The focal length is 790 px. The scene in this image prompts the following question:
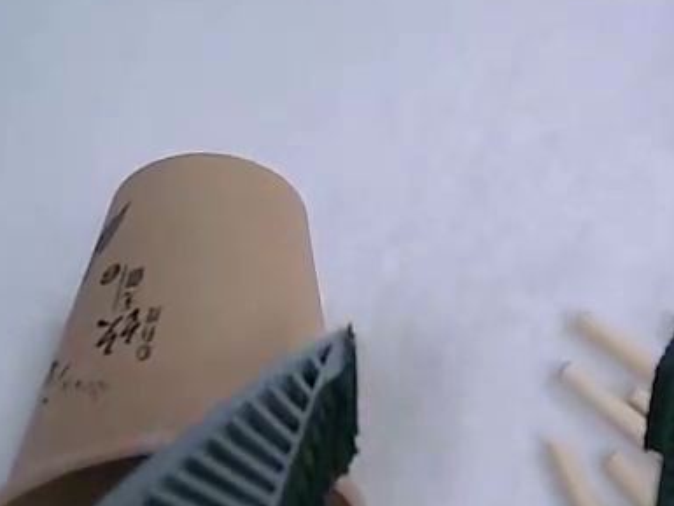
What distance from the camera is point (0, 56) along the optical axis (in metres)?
0.323

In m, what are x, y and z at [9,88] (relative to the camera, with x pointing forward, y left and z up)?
(0.311, 0.125, 0.063)

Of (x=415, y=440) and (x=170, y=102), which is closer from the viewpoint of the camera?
(x=415, y=440)

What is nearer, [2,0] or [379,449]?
[379,449]

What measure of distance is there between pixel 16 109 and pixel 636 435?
0.797 feet

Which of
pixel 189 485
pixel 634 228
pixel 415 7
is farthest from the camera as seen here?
pixel 415 7

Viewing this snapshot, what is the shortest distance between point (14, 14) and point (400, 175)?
192mm

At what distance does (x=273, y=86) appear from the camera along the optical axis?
0.923ft

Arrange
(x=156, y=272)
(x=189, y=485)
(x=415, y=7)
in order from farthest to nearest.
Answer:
(x=415, y=7)
(x=156, y=272)
(x=189, y=485)

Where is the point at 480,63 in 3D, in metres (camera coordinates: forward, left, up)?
(0.265, -0.049, 0.065)

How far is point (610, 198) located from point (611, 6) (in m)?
0.083

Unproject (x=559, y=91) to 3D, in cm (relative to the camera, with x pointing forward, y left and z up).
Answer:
(25.1, -7.2, 5.3)

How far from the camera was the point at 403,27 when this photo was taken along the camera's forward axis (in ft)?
0.930

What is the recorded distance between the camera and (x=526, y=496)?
190 mm

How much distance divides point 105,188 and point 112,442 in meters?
0.152

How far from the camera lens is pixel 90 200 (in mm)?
271

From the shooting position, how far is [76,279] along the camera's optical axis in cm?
25.5

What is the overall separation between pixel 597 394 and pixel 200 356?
10.3 cm

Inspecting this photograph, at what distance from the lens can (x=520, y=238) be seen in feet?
0.740

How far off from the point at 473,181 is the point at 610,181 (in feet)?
0.133

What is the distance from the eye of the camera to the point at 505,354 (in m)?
0.209

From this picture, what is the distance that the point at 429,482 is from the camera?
0.645 ft
